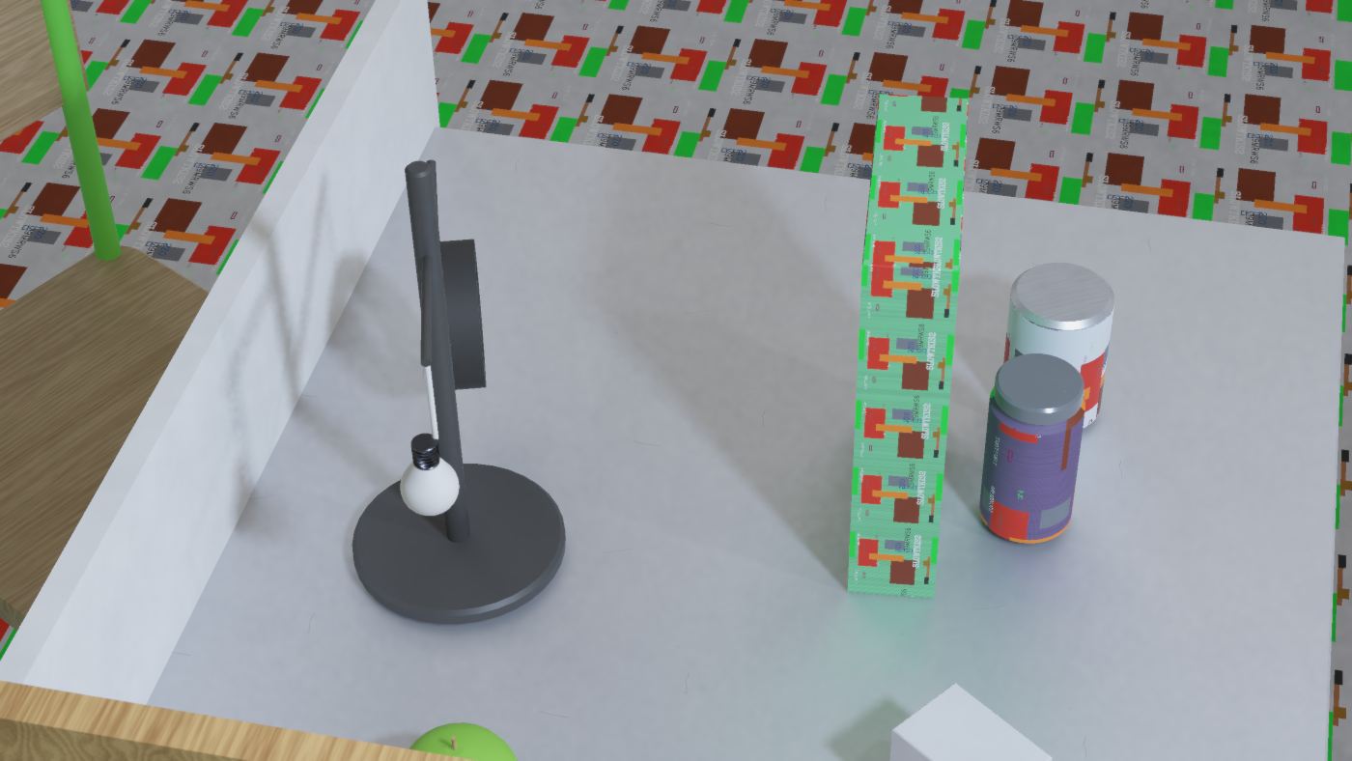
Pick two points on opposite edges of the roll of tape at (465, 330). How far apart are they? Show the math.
Actual size ~ 10.4 cm
Endpoints: (457, 240), (471, 388)
Apparent size = sqrt((471 - 457)**2 + (388 - 240)**2) = 149 px
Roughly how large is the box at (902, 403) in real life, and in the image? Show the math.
Actual size ~ 33.9 cm
Endpoints: (891, 594), (920, 97)
Apparent size = sqrt((920 - 891)**2 + (594 - 97)**2) = 498 px
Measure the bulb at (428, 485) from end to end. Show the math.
Actual size ~ 4.4 cm
Endpoints: (411, 450), (442, 512)
Apparent size = sqrt((442 - 411)**2 + (512 - 450)**2) = 69 px
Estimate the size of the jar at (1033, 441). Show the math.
Actual size ~ 13.6 cm
Endpoints: (1024, 541), (1042, 353)
Apparent size = sqrt((1042 - 1024)**2 + (541 - 353)**2) = 189 px
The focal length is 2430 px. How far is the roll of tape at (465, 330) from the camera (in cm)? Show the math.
Depth = focal length * actual size / apparent size = 2430 * 10.4 / 149 = 169.6 cm
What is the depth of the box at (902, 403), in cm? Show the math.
Depth = focal length * actual size / apparent size = 2430 * 33.9 / 498 = 165.4 cm
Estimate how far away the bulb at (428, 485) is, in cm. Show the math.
Depth = focal length * actual size / apparent size = 2430 * 4.4 / 69 = 155.0 cm
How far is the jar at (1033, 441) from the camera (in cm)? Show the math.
Depth = focal length * actual size / apparent size = 2430 * 13.6 / 189 = 174.9 cm
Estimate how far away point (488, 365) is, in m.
1.85
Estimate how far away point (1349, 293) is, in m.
3.32
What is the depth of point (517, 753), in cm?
156.9
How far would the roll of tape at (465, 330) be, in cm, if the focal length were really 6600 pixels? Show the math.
Depth = focal length * actual size / apparent size = 6600 * 10.4 / 149 = 460.7 cm
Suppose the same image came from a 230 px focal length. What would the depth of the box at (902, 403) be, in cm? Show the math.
Depth = focal length * actual size / apparent size = 230 * 33.9 / 498 = 15.7 cm
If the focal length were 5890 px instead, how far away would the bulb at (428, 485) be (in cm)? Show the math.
Depth = focal length * actual size / apparent size = 5890 * 4.4 / 69 = 375.6 cm
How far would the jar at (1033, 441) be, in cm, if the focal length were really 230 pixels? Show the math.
Depth = focal length * actual size / apparent size = 230 * 13.6 / 189 = 16.6 cm
